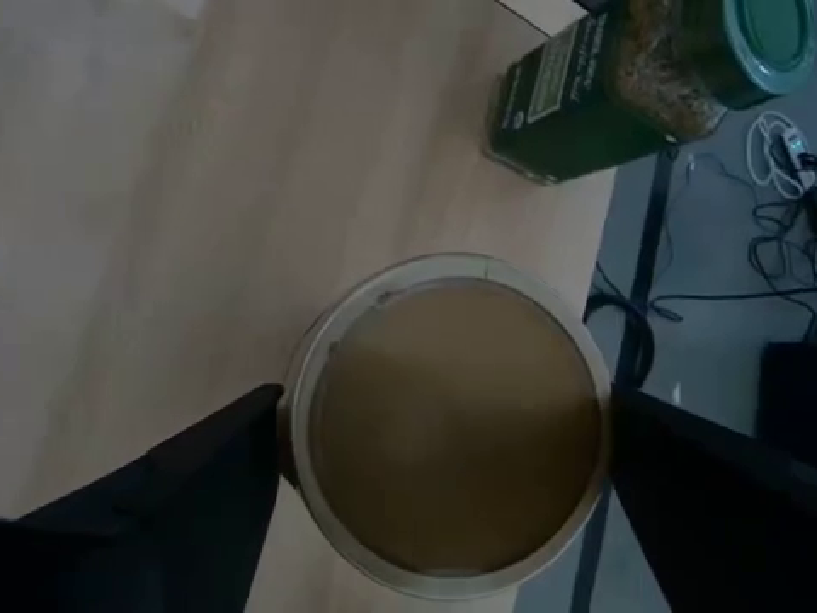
**To grab the lid at column 749, row 36, do I steer left or right? Reply in plain English.**
In the photo, the lid at column 749, row 36 is found to the right of the gripper.

**With respect to the gripper, is the green-lidded jar at column 628, row 85 located on the left or on the right? Reply in plain English.**
To grasp the green-lidded jar at column 628, row 85, the jaws have to slide right.

**Along the direction of approach, how far does the green-lidded jar at column 628, row 85 lie ahead of the tips in mm? No need to be exact. Reply in plain English.**
The remaining forward travel before the fingers are even with the green-lidded jar at column 628, row 85 is 88 mm.

**How far is the lid at column 749, row 36 from me, looking through this camera in mm? No need to be exact. Reply in plain English.**
Judging by eye, the lid at column 749, row 36 is 148 mm from the camera.

**What vertical offset, in the gripper frame, lies between the lid at column 749, row 36 and the gripper's approach axis in mm? No need to be exact. Reply in plain English.**
In the wrist camera image, the vertical offset of the lid at column 749, row 36 from the gripper's pointing line is 72 mm up.

